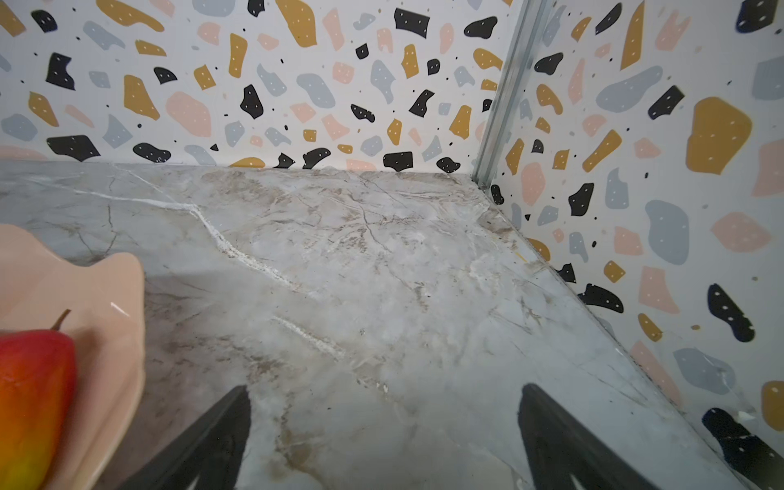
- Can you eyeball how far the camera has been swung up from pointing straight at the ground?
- 53 degrees
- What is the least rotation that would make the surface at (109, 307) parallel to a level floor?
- 44 degrees
